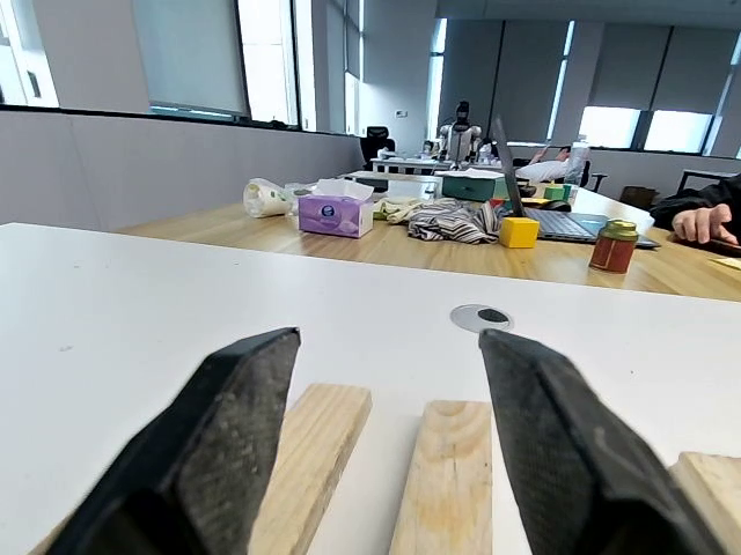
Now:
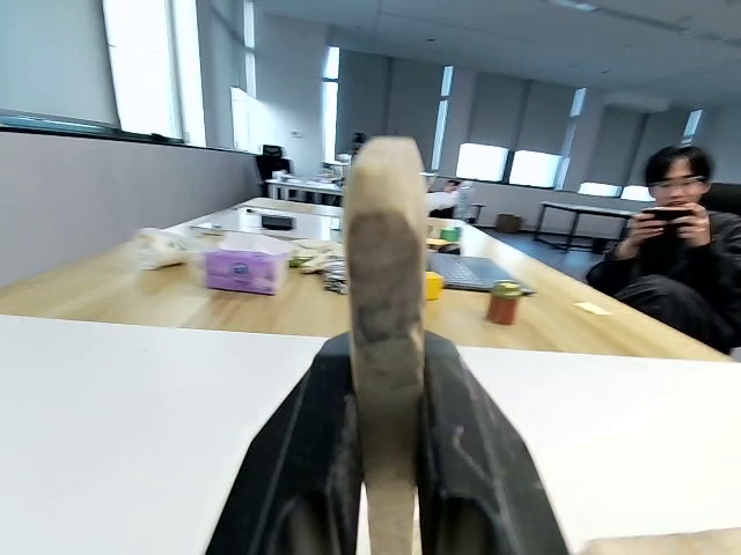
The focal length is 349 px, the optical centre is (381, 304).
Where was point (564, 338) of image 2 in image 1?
[692, 289]
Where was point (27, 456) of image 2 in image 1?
[137, 319]
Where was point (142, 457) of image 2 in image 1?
[224, 329]
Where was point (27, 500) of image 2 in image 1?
[129, 345]
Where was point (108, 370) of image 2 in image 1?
[210, 273]
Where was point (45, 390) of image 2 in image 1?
[161, 281]
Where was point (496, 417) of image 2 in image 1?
on the gripper
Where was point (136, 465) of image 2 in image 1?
[218, 333]
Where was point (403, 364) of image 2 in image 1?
moved
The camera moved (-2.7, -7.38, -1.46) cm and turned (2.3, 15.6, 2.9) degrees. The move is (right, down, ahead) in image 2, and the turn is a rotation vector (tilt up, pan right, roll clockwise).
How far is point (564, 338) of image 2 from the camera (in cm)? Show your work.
Match in image 1: (692, 289)
Lens distortion: small
Corrected for the turn = (692, 289) rotated by (-2.3, -15.6, -2.9) degrees = (551, 294)
Parallax in y = 294 - 338 = -44 px
Pixels from centre = 294 - 304 = -10 px
Depth = (focal length * move down - pixels from centre * move ahead) / parallax = (349 * (-7.38) - (-10) * (-1.46)) / (-44) = (-2575.62 - 14.6) / (-44) = -2590.22 / (-44) = 58.9 cm
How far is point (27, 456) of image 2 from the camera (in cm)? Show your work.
Match in image 1: (137, 319)
Lens distortion: small
Corrected for the turn = (137, 319) rotated by (-2.3, -15.6, -2.9) degrees = (-43, 358)
Parallax in y = 358 - 456 = -98 px
Pixels from centre = 358 - 304 = 54 px
Depth = (focal length * move down - pixels from centre * move ahead) / parallax = (349 * (-7.38) - 54 * (-1.46)) / (-98) = (-2575.62 - (-78.84)) / (-98) = -2496.78 / (-98) = 25.5 cm
